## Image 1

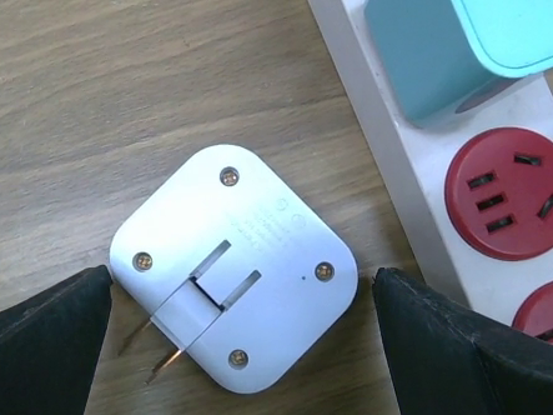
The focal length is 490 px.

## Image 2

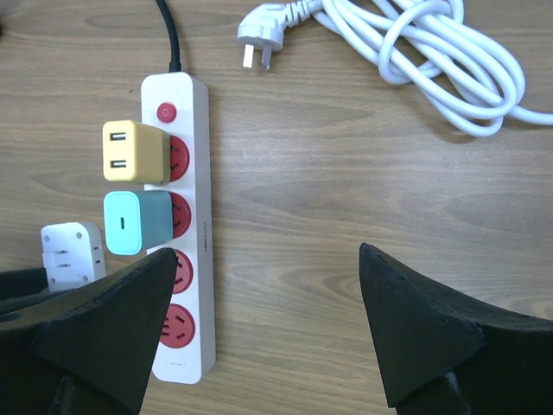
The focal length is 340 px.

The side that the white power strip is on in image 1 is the right.
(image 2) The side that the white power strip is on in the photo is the left.
